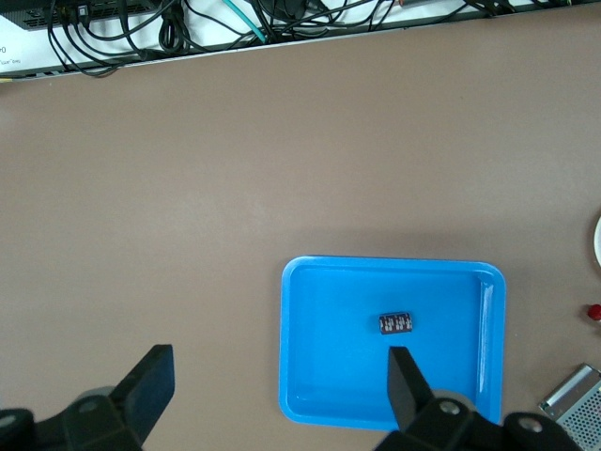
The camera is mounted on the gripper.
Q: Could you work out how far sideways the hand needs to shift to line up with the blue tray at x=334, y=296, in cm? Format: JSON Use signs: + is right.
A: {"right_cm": 6.0}
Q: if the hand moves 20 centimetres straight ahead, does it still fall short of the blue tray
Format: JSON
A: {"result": true}
